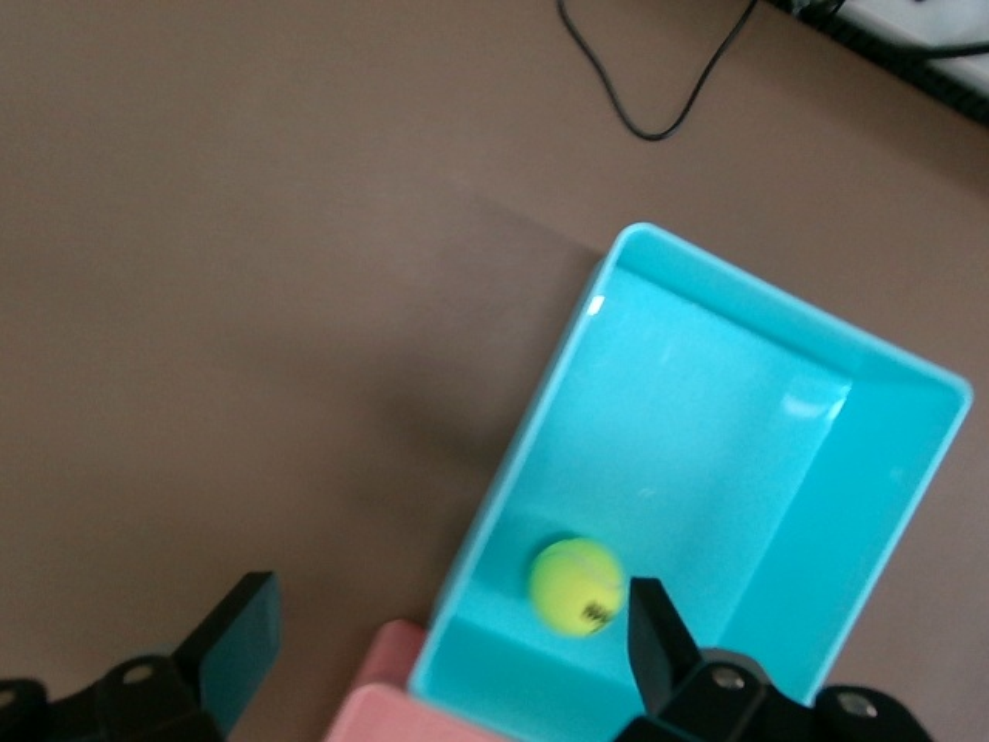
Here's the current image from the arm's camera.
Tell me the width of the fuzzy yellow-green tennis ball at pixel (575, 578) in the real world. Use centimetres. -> 6.6 cm.
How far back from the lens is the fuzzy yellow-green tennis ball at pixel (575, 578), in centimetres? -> 40.9 cm.
